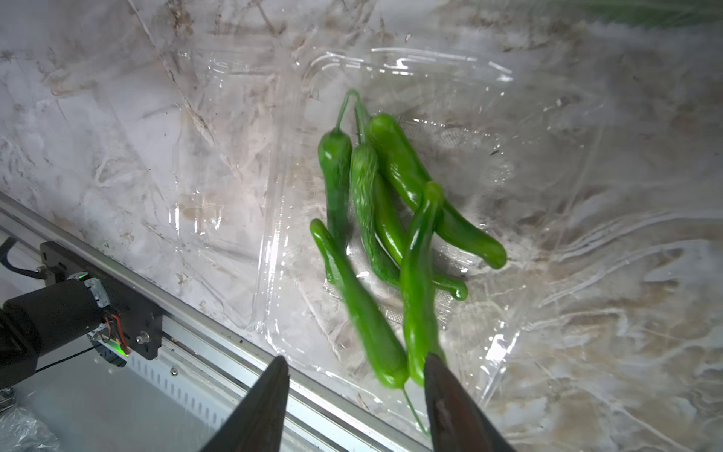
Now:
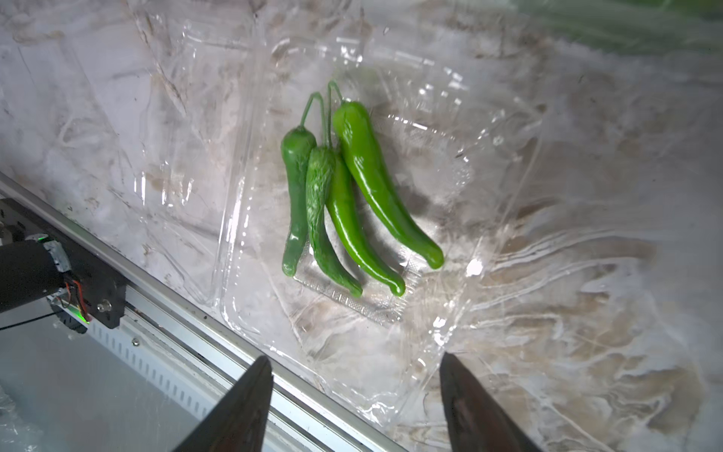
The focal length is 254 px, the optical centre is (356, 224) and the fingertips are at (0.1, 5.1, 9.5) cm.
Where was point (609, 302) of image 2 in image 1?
[679, 290]
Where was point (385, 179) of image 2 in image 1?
[425, 180]
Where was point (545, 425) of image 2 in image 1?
[618, 432]
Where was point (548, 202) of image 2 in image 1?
[597, 190]
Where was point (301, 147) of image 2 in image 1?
[340, 149]
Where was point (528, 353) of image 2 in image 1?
[591, 353]
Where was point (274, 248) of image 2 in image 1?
[308, 265]
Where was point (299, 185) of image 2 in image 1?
[338, 190]
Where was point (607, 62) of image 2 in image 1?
[649, 37]
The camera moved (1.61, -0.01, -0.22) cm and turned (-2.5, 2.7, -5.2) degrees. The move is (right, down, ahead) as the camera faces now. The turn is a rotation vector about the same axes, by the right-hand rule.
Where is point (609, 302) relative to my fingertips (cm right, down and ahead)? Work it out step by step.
In image 1: (679, 290)
Lens distortion: small
Corrected for the turn = (679, 290) rotated by (2.5, -2.7, 5.2) degrees = (640, 301)
Disparity in x = 640 - 609 = 31 px
Pixels from centre = 640 - 356 = 284 px
Depth = (focal length × move right - pixels from centre × move ahead) / disparity = (254 × 1.61 - 284 × (-0.22)) / 31 = (408.94 - (-62.48)) / 31 = 471.42 / 31 = 15.2 cm
Right of the camera ≈ 15.2 cm
Down from the camera ≈ 4.4 cm
From the fingertips = (right, down, depth) - fingertips = (15.2, 4.4, 15.2) - (0.1, 5.1, 9.5) = (15.1, -0.7, 5.7) cm
Would the fingertips close on that exact spot? no
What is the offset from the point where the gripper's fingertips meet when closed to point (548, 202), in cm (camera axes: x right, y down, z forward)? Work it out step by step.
In image 1: (597, 190)
Lens distortion: small
Corrected for the turn = (597, 190) rotated by (2.5, -2.7, 5.2) degrees = (579, 201)
Disparity in x = 579 - 548 = 31 px
Pixels from centre = 579 - 356 = 223 px
Depth = (focal length × move right - pixels from centre × move ahead) / disparity = (254 × 1.61 - 223 × (-0.22)) / 31 = (408.94 - (-49.06)) / 31 = 458 / 31 = 14.8 cm
Right of the camera = (x - centre x) × depth / focal length = (548 - 356) × 14.8 / 254 = 11.2 cm
Down from the camera = (y - centre y) × depth / focal length = (202 - 224) × 14.8 / 254 = -1.3 cm
From the fingertips = (right, down, depth) - fingertips = (11.2, -1.3, 14.8) - (0.1, 5.1, 9.5) = (11.1, -6.4, 5.3) cm
Would the fingertips close on that exact spot? no
